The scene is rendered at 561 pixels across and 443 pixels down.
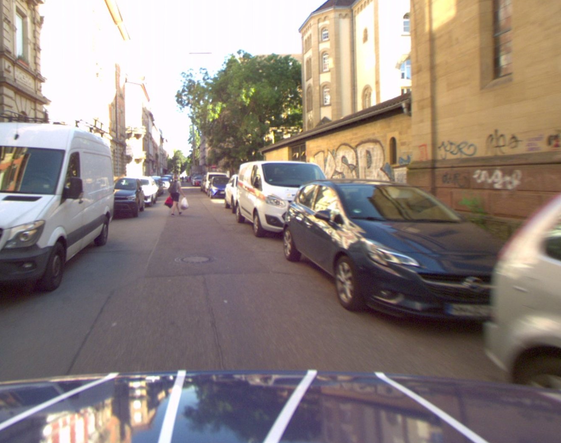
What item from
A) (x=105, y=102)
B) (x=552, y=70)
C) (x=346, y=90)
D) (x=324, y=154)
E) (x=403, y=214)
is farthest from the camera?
(x=346, y=90)

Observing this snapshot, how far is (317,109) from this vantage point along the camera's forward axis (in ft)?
107

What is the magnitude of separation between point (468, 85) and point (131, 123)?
46.5 m

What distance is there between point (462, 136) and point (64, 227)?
8.75 m

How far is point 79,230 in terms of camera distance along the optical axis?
6.09 meters

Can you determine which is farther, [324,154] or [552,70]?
[324,154]

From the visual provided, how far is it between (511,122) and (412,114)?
12.2 ft

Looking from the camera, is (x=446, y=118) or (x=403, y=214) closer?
(x=403, y=214)

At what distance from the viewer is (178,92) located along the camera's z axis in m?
37.7

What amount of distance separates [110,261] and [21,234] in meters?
3.34

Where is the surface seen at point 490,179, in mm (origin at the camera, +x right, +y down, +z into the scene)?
(4009, -914, 9037)

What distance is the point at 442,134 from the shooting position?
10455 millimetres

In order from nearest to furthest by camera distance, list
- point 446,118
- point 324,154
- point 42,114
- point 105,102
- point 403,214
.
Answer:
point 403,214, point 446,118, point 42,114, point 324,154, point 105,102

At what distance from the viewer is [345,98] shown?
32.0m

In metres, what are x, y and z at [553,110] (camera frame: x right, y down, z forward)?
(4.41, -1.95, 7.75)

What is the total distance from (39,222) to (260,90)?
26.2 metres

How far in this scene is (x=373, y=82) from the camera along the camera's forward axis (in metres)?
29.6

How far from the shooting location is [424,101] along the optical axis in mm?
10816

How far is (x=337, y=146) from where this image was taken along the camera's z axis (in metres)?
17.4

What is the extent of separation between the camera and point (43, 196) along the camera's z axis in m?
4.93

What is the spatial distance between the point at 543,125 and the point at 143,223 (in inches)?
426

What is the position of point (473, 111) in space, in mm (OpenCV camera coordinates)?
(3972, -2443, 9479)

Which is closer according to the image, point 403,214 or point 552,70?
point 403,214
